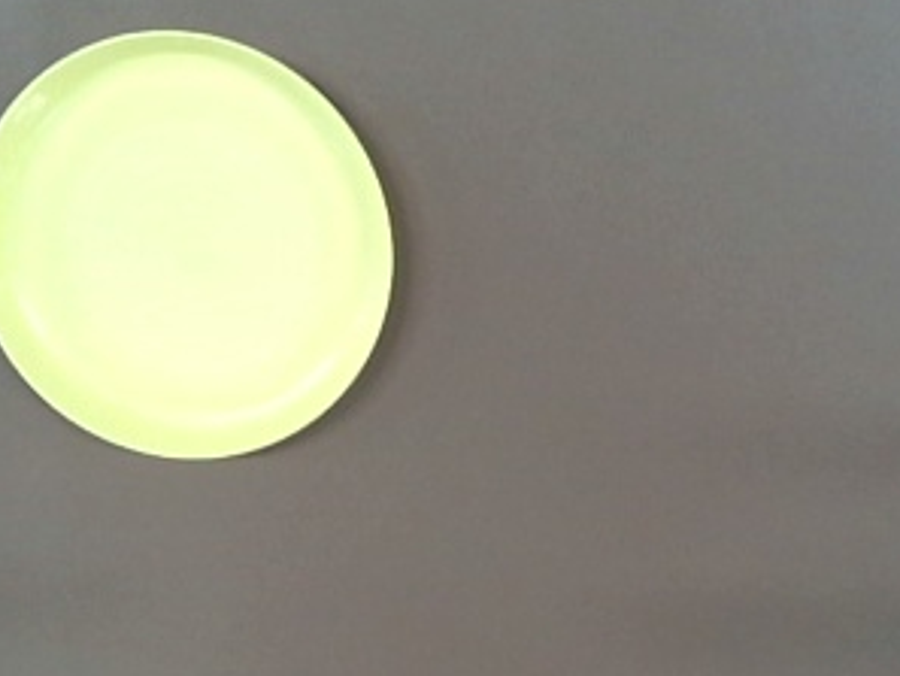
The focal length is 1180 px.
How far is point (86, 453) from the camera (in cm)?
56.1
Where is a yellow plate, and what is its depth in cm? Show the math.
Pixel: (183, 237)
Opposite edges: (181, 34), (181, 456)
Size in the image = 456 - 34 = 422 px
Actual size ≈ 18.5 cm
Depth = focal length × actual size / size in the image = 1180 × 18.5 / 422 = 51.7 cm
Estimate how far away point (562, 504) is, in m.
0.569
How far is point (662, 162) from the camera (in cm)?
51.9
